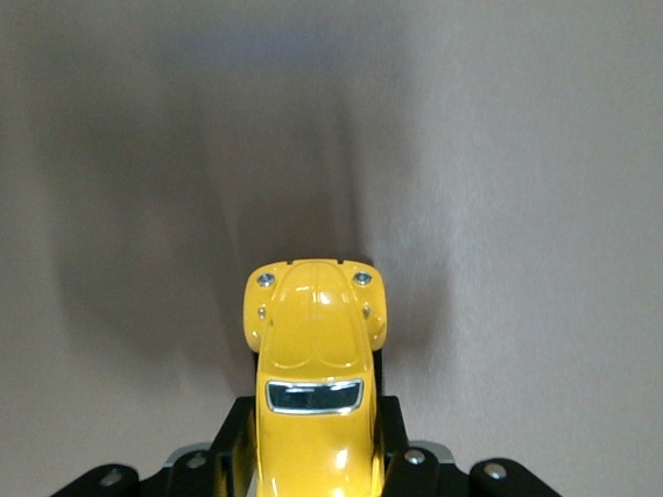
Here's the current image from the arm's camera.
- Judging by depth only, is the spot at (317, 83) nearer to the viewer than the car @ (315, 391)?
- Nope
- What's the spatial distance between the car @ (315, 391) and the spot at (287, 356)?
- About 0.013 metres
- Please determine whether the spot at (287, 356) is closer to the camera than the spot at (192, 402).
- Yep
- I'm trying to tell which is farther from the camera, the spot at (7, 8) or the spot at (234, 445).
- The spot at (7, 8)
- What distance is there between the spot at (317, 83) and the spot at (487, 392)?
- About 0.129 metres
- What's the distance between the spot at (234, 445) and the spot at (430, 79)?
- About 0.130 metres
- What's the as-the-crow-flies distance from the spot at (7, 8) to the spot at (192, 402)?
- About 0.149 metres
